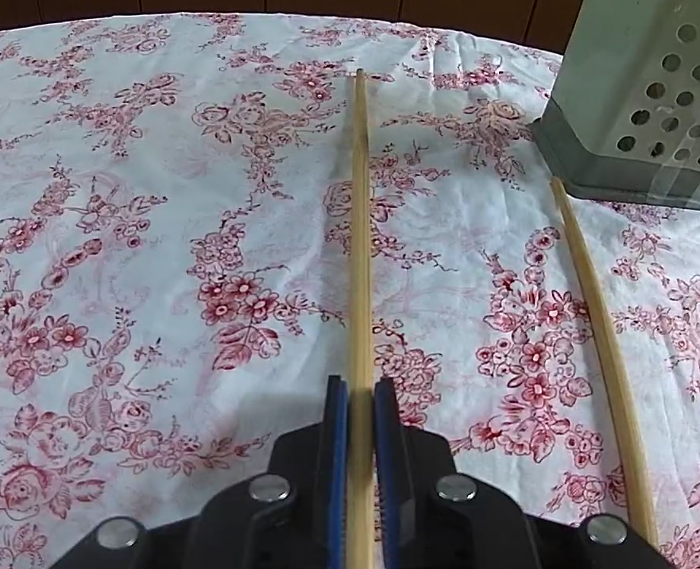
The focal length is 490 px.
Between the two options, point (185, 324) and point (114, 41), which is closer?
point (185, 324)

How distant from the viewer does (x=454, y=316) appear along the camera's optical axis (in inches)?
6.03

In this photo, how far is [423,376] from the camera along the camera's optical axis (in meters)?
0.139

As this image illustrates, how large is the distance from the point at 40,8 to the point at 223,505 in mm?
1687

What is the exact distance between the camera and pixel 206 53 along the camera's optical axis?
0.246 metres

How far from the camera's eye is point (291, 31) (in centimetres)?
27.0

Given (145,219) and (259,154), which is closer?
(145,219)

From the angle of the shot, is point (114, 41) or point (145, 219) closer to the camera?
point (145, 219)

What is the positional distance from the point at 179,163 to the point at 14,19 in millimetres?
1621

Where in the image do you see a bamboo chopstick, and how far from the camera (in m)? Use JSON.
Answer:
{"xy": [360, 234], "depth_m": 0.166}

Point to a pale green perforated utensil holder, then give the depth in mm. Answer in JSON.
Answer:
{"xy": [693, 75], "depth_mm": 147}

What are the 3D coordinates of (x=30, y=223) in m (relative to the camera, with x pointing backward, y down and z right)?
(-0.159, -0.023, -0.124)

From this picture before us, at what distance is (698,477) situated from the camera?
12.1cm

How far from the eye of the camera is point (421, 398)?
0.135 metres

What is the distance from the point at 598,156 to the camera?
0.607 feet

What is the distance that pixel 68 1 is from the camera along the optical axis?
112.4cm

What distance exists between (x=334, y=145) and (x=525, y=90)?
5.17 inches

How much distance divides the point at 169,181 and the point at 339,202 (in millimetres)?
67

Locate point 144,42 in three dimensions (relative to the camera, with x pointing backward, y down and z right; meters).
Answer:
(-0.254, -0.147, -0.127)
